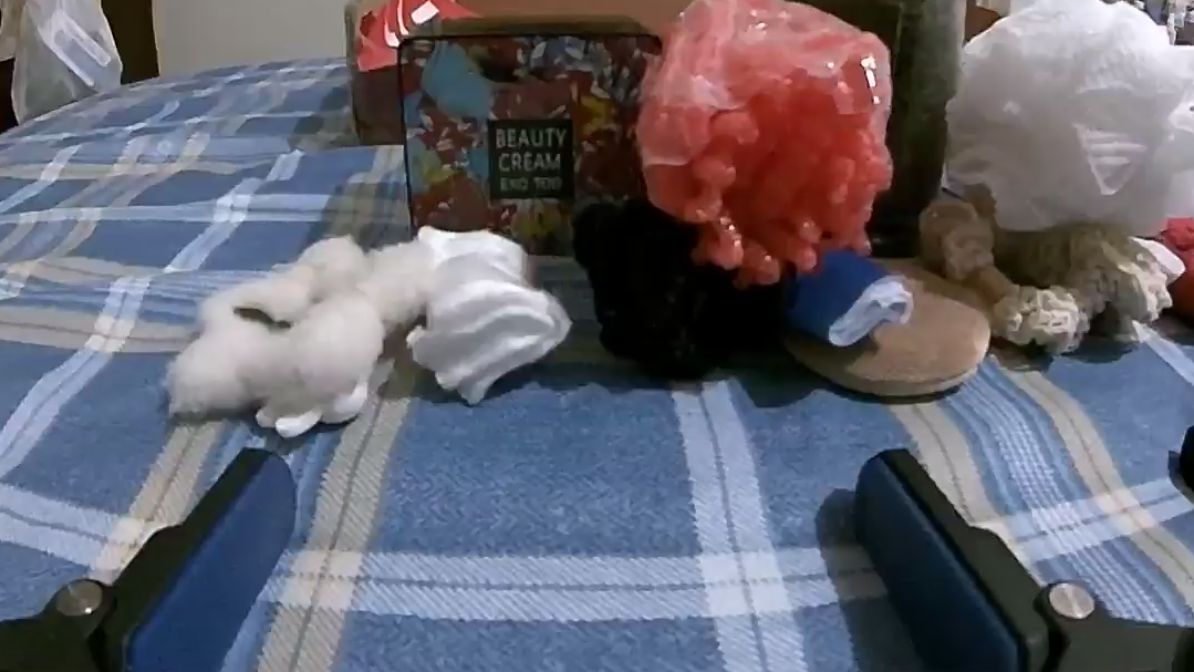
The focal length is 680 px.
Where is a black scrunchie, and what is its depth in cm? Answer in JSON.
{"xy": [661, 291], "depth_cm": 13.4}
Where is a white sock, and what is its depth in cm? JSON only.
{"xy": [489, 313], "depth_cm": 13.0}
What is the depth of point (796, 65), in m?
0.117
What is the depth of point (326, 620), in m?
0.087
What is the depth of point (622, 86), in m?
0.171
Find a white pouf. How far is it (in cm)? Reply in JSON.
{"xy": [1087, 114], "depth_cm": 12.6}
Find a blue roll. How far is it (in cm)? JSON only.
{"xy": [849, 297], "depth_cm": 12.9}
